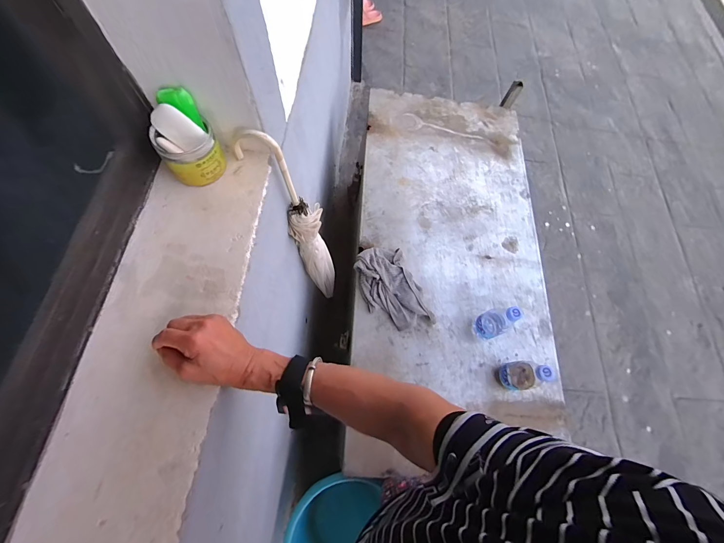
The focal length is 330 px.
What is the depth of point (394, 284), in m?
0.850
